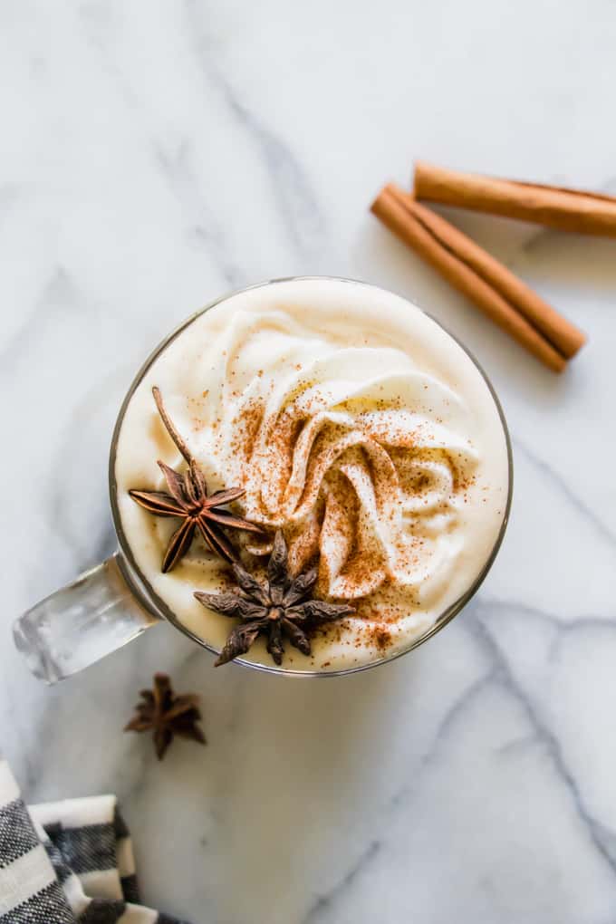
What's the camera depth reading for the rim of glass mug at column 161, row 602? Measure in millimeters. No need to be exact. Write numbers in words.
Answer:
three hundred twenty-six millimetres
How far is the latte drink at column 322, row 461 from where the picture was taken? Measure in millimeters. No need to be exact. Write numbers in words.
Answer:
three hundred eighteen millimetres
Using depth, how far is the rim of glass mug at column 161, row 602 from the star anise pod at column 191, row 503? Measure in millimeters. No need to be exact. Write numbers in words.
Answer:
twenty-seven millimetres
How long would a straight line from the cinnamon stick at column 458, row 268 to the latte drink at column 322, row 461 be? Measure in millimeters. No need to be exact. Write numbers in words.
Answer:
eighty-six millimetres
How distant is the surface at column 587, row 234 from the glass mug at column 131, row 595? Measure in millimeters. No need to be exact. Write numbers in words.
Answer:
one hundred fifty-two millimetres
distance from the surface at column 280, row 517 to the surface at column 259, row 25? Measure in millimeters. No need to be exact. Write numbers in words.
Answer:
one hundred forty-five millimetres
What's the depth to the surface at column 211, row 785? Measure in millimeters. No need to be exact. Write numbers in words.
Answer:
three hundred eighty-one millimetres
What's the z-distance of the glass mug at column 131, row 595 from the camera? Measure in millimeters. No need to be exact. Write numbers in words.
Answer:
three hundred forty-four millimetres
